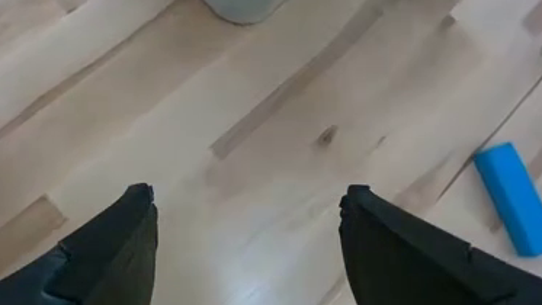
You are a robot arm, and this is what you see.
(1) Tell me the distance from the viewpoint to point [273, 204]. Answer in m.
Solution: 0.310
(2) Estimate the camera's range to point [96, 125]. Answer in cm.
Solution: 28.8
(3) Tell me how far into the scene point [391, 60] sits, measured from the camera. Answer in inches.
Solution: 14.3
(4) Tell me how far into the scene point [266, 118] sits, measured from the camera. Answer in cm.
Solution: 32.3
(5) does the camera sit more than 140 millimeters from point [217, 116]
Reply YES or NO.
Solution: YES
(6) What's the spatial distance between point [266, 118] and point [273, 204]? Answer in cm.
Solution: 5.8
